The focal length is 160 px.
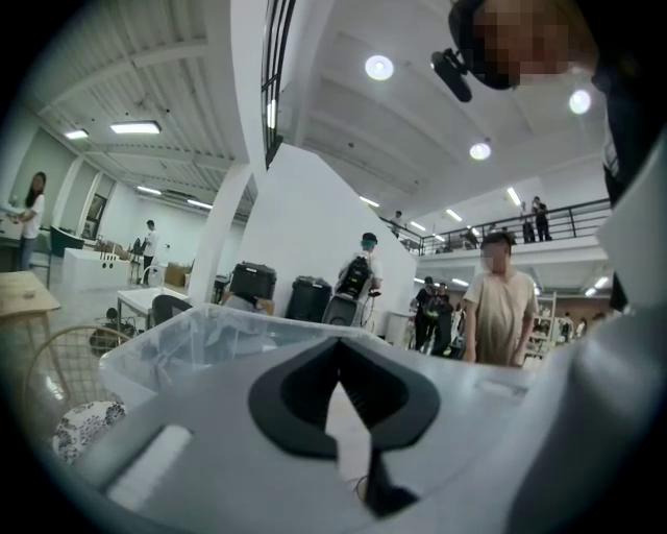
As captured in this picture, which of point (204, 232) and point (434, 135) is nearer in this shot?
point (204, 232)

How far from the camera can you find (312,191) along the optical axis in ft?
10.015

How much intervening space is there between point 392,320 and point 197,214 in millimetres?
6405

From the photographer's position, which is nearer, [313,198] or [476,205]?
[313,198]

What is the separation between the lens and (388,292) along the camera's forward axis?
3586 millimetres

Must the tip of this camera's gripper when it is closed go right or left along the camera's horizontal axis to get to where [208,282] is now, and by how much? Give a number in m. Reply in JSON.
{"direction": "left", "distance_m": 1.530}

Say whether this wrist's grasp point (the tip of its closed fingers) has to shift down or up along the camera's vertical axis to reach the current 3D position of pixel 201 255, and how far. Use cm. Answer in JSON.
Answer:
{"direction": "up", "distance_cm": 11.0}

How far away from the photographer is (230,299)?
48.59 inches

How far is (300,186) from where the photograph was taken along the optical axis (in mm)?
2973

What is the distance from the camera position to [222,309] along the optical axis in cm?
43.9

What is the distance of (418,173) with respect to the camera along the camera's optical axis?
18.180 feet

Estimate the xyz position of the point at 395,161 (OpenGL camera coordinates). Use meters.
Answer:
(2.331, 3.845, -5.321)

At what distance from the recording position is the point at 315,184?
3.094 metres

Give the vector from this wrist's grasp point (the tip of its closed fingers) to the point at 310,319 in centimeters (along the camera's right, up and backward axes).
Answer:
(-36.2, -77.9, -197.1)

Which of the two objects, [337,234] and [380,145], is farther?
[380,145]

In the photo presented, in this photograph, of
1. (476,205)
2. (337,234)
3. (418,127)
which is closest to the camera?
(337,234)

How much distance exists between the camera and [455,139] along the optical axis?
139.38 inches

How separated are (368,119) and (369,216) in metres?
3.462

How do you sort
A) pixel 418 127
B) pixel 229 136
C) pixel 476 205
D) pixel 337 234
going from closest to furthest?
pixel 229 136 < pixel 337 234 < pixel 418 127 < pixel 476 205

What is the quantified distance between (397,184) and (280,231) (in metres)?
6.110

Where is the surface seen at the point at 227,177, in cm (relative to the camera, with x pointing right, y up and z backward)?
(-141.7, 107.7, -168.9)

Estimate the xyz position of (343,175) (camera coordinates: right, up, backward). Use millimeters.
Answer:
(362, 3921, -6812)

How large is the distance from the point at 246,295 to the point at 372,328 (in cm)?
280.5

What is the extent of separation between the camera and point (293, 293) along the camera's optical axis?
7.254 feet

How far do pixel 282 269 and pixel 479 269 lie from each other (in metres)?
5.266

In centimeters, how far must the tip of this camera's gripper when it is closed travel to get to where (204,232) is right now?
219.2

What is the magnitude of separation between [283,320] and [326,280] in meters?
2.517
